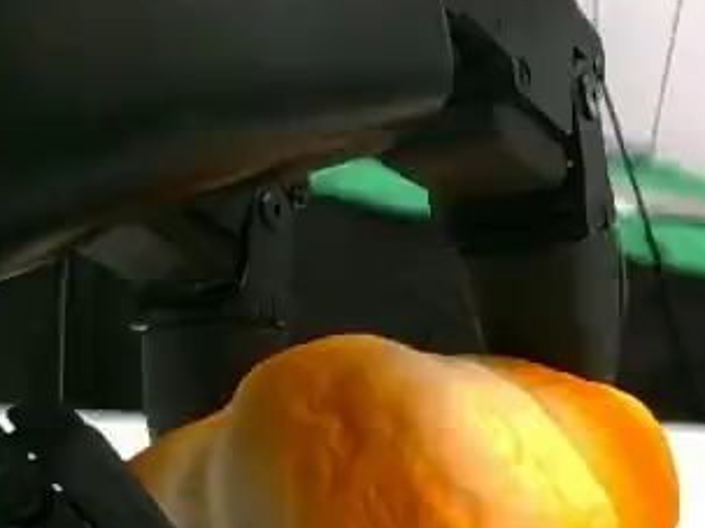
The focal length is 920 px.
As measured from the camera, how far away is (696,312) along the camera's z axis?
0.765 meters

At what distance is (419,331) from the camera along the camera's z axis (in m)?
0.757

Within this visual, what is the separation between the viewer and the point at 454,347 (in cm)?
75.9

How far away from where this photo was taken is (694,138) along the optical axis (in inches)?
80.35

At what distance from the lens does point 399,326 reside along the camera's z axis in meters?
0.756

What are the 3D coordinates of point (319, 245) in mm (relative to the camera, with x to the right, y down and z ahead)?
(-24, -14, 747)

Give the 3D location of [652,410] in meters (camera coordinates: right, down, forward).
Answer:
(0.264, 0.129, 0.777)

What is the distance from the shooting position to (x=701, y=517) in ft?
1.308

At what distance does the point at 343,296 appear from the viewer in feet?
2.474

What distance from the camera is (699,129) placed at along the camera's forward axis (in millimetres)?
2039

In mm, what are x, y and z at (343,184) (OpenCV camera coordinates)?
(-6, -62, 746)

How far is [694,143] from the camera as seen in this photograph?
2042mm
